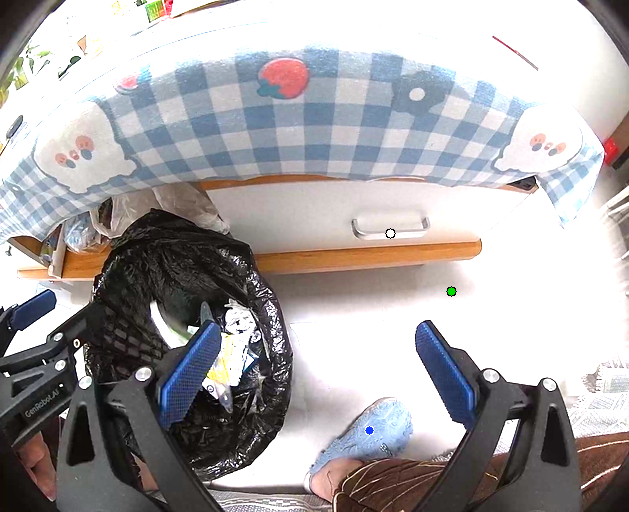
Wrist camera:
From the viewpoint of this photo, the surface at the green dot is 20 in away.
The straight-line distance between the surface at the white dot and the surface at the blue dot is 14 in.
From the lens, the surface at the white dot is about 11 in away.
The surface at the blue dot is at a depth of 14 in.
